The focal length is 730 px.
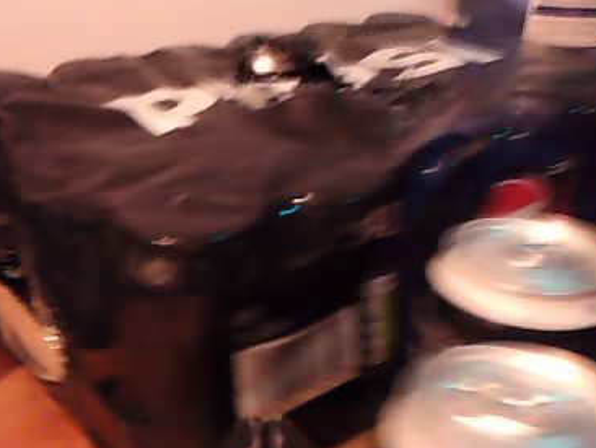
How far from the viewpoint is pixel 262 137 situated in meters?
0.34

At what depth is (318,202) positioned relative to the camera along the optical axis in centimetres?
28.0

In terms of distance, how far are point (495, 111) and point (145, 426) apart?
0.764 feet

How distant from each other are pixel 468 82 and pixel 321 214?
195 millimetres

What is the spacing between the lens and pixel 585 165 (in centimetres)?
39.2

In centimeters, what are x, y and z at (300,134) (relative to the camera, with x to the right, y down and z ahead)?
(0.1, -4.1, 33.9)

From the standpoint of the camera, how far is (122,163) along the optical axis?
30.5cm

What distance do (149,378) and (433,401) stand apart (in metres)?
0.12

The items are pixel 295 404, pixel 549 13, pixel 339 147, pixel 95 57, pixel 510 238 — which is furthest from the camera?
pixel 549 13

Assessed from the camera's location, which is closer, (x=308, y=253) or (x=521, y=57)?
(x=308, y=253)

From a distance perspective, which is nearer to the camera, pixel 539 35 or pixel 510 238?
pixel 510 238

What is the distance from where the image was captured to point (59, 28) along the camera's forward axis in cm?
47.3

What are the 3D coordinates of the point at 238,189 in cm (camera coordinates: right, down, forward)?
(-2.3, -1.3, 28.3)

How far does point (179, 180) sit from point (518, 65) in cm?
26.7

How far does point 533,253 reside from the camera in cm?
25.5

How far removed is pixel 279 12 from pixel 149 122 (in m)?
0.27

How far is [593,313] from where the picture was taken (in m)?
0.24

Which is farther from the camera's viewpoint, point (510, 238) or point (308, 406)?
point (308, 406)

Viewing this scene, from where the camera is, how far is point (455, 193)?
32.9 cm

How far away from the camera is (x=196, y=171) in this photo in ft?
0.98

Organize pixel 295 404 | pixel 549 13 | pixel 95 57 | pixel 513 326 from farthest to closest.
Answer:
pixel 549 13
pixel 95 57
pixel 295 404
pixel 513 326

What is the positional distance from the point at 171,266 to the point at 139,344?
0.119ft

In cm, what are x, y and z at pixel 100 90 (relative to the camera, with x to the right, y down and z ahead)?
(-10.6, -7.1, 39.4)
